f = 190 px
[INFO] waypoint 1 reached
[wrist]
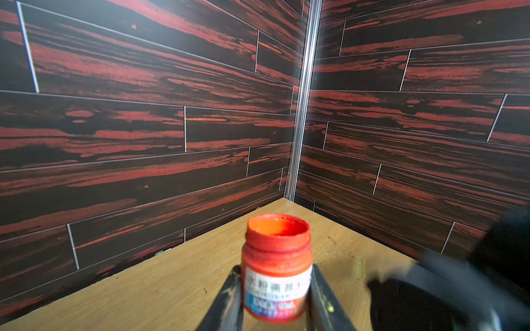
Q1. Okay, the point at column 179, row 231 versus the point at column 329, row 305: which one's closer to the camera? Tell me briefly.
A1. The point at column 329, row 305, by the look of it.

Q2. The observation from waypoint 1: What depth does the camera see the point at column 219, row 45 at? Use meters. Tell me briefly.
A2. Roughly 0.472 metres from the viewpoint.

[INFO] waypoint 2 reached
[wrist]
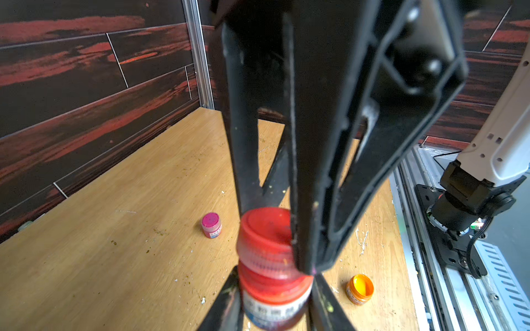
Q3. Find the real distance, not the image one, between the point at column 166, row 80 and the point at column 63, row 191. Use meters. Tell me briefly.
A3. It comes to 0.368 metres.

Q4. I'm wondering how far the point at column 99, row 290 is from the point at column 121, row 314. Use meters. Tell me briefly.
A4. Roughly 0.057 metres.

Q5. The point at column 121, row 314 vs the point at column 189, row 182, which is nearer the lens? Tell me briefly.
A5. The point at column 121, row 314.

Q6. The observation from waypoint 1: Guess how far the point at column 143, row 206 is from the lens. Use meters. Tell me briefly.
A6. I'd say 0.443 metres.

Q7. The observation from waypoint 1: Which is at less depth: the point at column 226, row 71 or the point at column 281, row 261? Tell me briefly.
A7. The point at column 281, row 261 is in front.

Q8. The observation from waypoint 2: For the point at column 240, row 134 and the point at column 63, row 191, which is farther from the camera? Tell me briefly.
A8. Probably the point at column 63, row 191.

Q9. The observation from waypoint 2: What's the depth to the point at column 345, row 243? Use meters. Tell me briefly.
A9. Somewhere near 0.065 metres.

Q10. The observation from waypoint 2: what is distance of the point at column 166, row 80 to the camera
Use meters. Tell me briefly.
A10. 0.568 metres.

